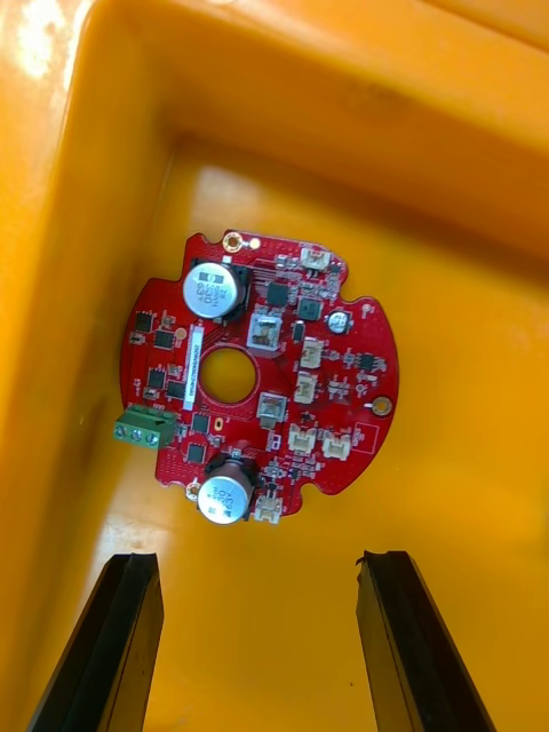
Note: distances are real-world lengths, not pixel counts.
**Question:** Tell me how far it is between pixel <410, 220> and pixel <269, 725>. Tell me briefly.
**Answer:** From pixel <410, 220> to pixel <269, 725> it is 20.6 cm.

**Question:** Check: the circuit board at pixel <331, 376> nearer than 35 cm to camera? True or false?
**Answer:** True.

**Question:** Can you tell how far pixel <164, 64> is from the camera? Tell me briefly.
**Answer:** Pixel <164, 64> sits 9.7 cm from the camera.

**Question:** distance camera pixel <410, 220>
Tell me briefly.
**Answer:** Pixel <410, 220> appears at a camera distance of 14.4 cm.

**Question:** Compare the depth of pixel <189, 474> and pixel <447, 94>; which is closer to the camera? Use a full sentence.
**Answer:** When pixel <189, 474> and pixel <447, 94> are compared by distance to the camera, the closer is pixel <447, 94>.

**Question:** Checking: how far is pixel <447, 94> from the circuit board at pixel <331, 376>? Use a full sentence.
**Answer:** Between pixel <447, 94> and the circuit board at pixel <331, 376>, the distance is 8.4 cm.

**Question:** How far is pixel <269, 725> beyond pixel <24, 228> as seen from the camera? Use a full sentence.
**Answer:** Pixel <269, 725> is more remote from the camera than pixel <24, 228> by 9.7 cm.

**Question:** Let me know whether pixel <309, 374> is farther from the camera than 28 cm. True or false?
**Answer:** False.

